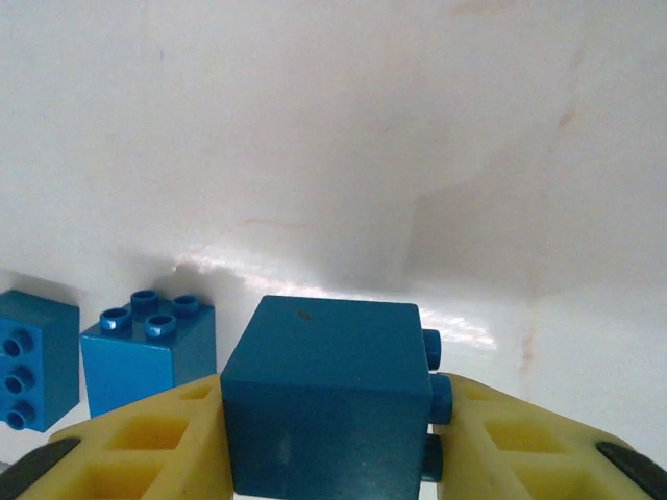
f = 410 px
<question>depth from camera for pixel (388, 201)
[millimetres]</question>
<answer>132</answer>
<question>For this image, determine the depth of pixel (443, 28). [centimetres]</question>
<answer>11.6</answer>
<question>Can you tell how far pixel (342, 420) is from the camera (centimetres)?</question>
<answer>7.4</answer>
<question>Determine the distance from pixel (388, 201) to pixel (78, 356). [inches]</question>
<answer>5.7</answer>
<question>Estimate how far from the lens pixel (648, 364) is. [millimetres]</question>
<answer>133</answer>
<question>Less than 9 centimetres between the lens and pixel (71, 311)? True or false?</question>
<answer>false</answer>
